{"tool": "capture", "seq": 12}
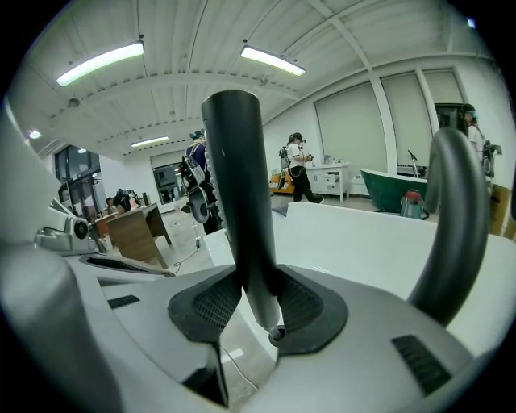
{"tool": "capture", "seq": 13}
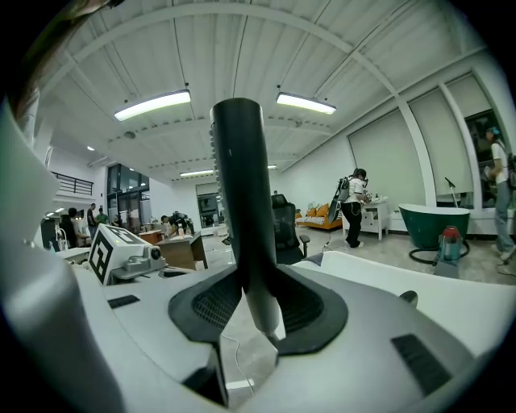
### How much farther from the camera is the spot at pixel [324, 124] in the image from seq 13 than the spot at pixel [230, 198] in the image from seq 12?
264.6 centimetres.

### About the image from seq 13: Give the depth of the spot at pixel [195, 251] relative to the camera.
Approximately 200.8 centimetres.

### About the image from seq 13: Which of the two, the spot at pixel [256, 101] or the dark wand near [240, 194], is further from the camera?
The spot at pixel [256, 101].

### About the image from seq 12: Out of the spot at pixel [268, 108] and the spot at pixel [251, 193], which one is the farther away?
The spot at pixel [268, 108].

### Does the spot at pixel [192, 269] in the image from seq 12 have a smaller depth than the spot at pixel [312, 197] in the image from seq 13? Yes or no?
Yes.

